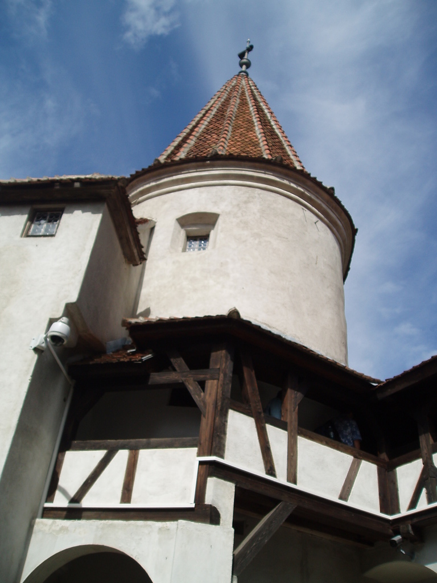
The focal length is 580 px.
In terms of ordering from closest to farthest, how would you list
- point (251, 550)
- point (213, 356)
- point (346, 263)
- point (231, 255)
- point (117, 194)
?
point (251, 550), point (213, 356), point (117, 194), point (231, 255), point (346, 263)

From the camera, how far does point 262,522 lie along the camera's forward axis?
7.09 metres

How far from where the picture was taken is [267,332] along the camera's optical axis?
805cm

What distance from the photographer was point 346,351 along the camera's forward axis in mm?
11695

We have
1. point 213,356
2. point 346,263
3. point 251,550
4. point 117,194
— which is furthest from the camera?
point 346,263

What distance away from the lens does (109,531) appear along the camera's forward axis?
6.64 m

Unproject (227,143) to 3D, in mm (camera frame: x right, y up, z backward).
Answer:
(221, 3477, -13742)

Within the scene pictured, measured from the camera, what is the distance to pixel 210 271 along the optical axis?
428 inches

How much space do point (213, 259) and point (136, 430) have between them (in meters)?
3.71

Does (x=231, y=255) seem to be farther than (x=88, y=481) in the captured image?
Yes

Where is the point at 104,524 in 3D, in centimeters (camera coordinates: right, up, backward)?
(-131, -267, -671)

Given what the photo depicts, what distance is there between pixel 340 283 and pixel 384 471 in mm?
5079

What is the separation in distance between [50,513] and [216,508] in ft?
7.30

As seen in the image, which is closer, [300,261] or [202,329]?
[202,329]

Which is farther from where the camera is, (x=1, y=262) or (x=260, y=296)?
(x=260, y=296)

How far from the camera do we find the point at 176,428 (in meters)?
8.52

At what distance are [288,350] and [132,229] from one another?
3745 mm

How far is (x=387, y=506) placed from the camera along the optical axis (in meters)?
8.23

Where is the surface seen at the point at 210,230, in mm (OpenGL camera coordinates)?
(-157, 1239, -11938)

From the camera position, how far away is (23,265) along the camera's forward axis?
28.4 ft

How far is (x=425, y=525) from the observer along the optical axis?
775 cm

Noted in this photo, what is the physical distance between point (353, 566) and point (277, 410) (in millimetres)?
2723

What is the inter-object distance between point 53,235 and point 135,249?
6.40 ft
